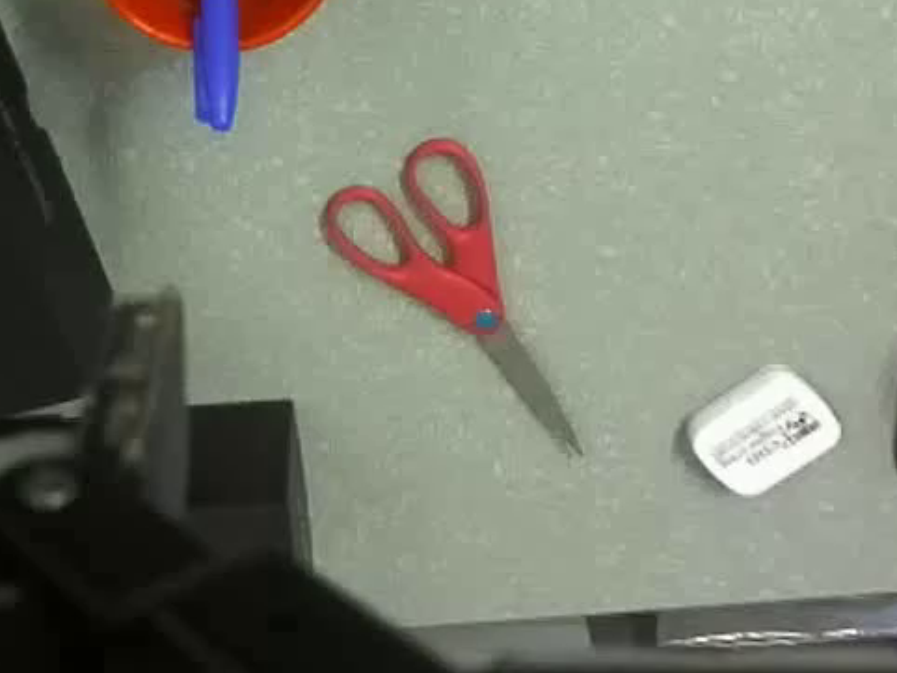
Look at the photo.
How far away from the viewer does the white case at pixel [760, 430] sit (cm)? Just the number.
61.8

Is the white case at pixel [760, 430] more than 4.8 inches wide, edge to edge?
no

